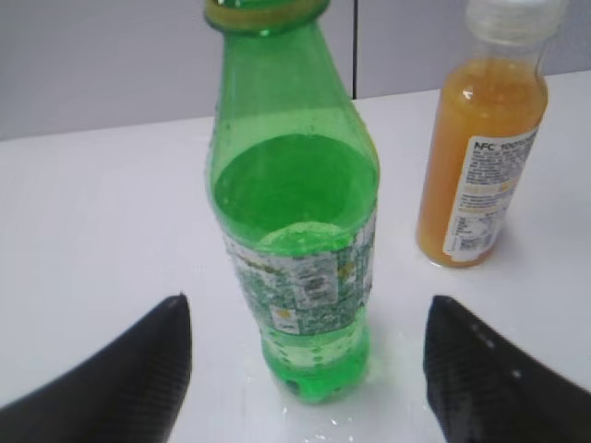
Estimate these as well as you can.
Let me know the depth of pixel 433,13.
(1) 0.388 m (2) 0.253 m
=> 1
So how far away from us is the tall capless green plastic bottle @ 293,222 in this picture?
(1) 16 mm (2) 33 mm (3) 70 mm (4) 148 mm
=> 4
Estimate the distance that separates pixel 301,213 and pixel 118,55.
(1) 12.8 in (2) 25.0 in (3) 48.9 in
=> 1
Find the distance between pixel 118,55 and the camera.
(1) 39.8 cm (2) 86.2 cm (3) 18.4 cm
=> 1
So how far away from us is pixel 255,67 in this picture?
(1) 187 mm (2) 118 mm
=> 2
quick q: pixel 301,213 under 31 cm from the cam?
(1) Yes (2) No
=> 1
